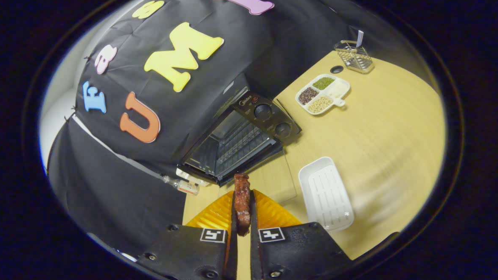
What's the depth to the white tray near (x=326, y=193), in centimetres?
About 20.1 centimetres from the camera.
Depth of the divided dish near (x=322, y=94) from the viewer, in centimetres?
Roughly 33.5 centimetres.
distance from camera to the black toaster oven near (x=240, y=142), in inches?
That's 18.5 inches.
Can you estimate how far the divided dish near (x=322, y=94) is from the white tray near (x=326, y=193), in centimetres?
About 30.3 centimetres, straight-line.
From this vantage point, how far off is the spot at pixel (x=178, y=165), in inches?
The camera is 14.7 inches from the spot at pixel (x=178, y=165).
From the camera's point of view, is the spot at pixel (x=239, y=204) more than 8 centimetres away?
Yes
